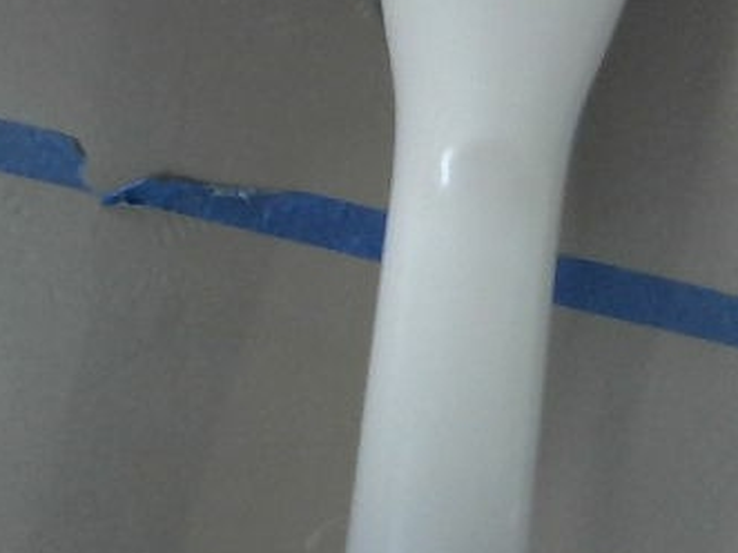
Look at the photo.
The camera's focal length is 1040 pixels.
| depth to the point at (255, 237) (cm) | 19.6 |
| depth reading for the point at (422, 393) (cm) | 13.4 |
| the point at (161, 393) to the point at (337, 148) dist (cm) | 6.0 |
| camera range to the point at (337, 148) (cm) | 19.3 |
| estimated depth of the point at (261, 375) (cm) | 20.2 |
